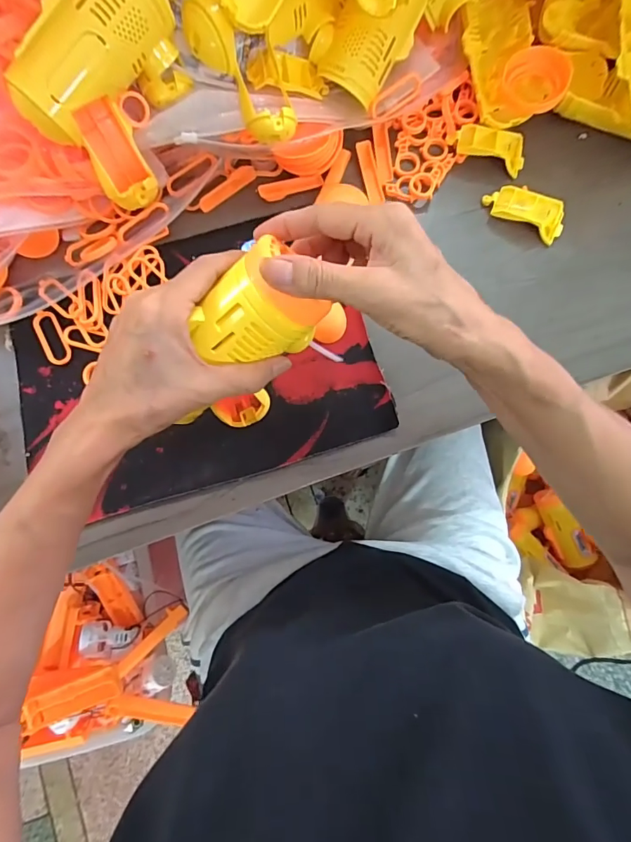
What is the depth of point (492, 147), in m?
0.410
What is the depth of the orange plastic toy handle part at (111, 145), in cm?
36.5
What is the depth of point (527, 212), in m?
0.405
